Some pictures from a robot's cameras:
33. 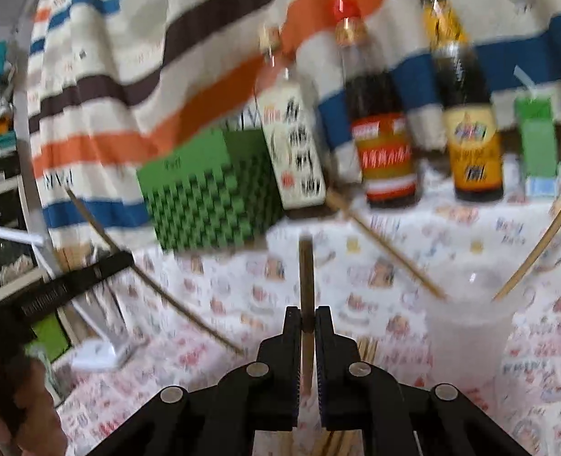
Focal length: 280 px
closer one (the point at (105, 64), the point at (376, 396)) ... The point at (376, 396)
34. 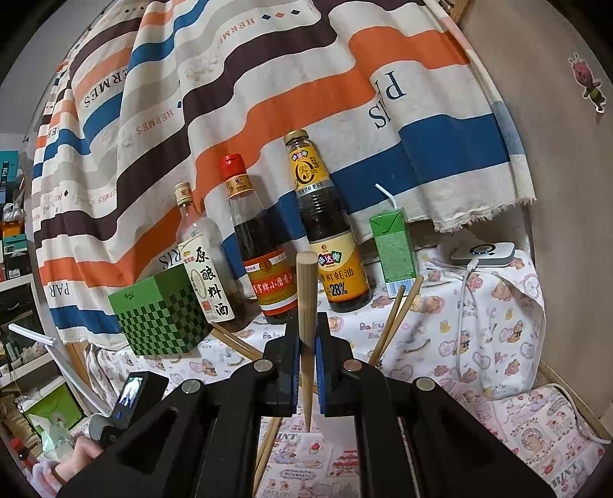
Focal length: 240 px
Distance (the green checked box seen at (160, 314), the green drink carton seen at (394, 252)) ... 35cm
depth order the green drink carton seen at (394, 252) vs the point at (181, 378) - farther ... The point at (181, 378)
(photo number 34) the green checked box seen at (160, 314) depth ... 31cm
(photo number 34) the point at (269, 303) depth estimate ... 32cm
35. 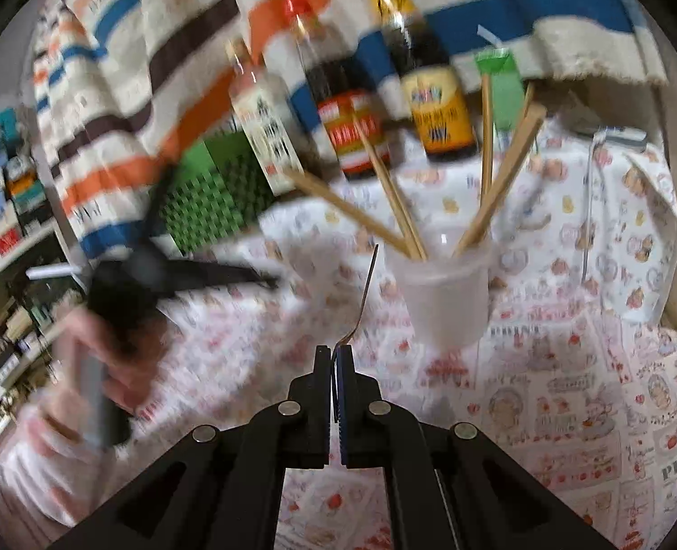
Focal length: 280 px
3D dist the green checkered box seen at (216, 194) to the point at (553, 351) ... 41cm
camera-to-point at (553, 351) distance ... 18cm
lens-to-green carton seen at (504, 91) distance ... 18cm
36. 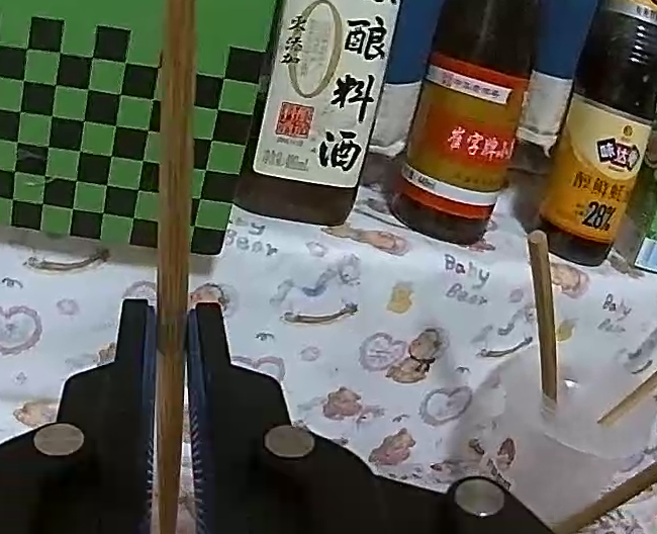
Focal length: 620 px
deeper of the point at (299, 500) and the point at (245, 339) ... The point at (245, 339)
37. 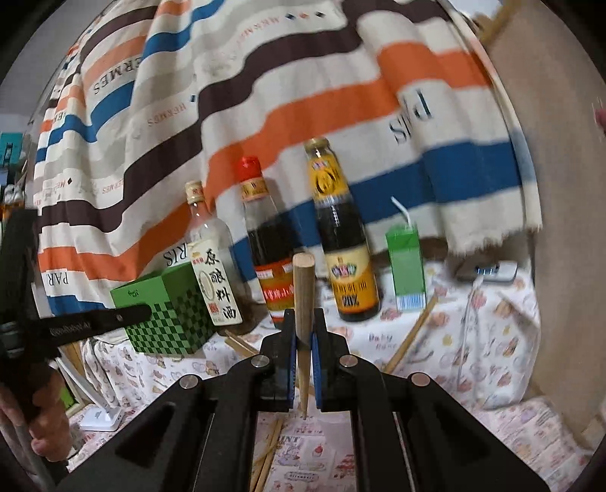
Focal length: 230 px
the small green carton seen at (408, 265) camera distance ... 27cm
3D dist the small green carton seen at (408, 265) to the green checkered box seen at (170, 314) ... 34cm
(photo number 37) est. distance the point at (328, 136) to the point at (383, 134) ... 8cm
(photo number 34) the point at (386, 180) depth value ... 31cm
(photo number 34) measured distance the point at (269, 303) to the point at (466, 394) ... 30cm
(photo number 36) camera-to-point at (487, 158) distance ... 35cm
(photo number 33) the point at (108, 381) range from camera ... 32cm
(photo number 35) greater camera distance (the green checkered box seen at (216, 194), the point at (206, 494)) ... The green checkered box seen at (216, 194)
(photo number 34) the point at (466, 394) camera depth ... 21cm
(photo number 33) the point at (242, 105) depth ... 42cm
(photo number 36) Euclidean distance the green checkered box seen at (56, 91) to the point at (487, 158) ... 24cm
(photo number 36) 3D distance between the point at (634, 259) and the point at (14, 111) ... 41cm
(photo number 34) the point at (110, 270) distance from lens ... 40cm
